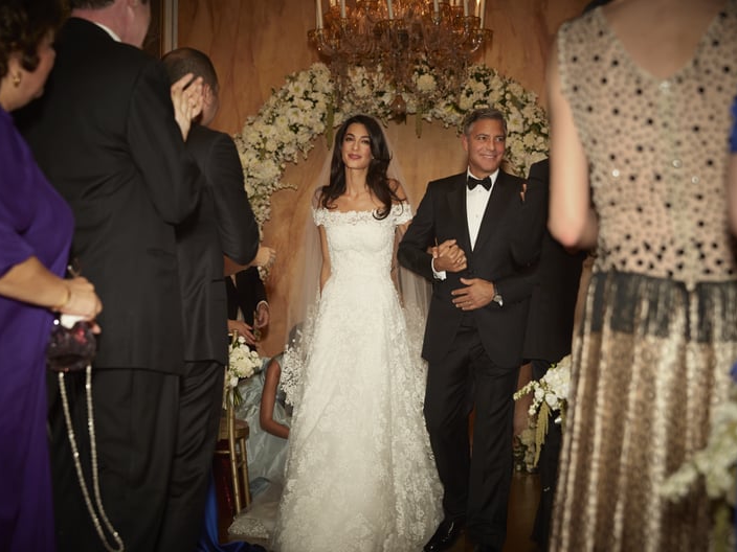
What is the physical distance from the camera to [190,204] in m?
2.82

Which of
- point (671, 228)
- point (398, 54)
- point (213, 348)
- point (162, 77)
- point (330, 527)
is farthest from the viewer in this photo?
point (398, 54)

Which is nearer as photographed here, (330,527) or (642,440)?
(642,440)

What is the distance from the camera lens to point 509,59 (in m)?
6.65

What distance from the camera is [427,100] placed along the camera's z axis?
6164 mm

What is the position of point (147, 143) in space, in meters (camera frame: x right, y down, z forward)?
(-0.71, -0.43, 2.69)

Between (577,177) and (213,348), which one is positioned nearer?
(577,177)

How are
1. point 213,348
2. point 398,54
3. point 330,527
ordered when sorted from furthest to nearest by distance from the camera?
point 398,54
point 330,527
point 213,348

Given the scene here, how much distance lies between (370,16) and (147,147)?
3.17 metres

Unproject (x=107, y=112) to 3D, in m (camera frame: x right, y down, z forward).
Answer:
(-0.84, -0.52, 2.67)

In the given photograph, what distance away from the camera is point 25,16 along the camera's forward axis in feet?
7.17

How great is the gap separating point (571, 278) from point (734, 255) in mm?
2217

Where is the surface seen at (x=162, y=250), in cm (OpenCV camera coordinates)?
(-70, -9, 286)

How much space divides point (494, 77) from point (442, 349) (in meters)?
2.32

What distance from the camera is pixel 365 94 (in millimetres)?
6102

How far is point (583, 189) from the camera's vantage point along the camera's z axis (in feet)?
6.59

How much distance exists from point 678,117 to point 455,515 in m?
3.29

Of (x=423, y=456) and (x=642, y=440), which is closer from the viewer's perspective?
(x=642, y=440)

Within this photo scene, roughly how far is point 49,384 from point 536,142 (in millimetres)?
4066

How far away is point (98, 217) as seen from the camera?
2.74 meters

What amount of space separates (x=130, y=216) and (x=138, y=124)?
1.02ft

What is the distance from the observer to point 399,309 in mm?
4957

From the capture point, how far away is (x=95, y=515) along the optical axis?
2.82m
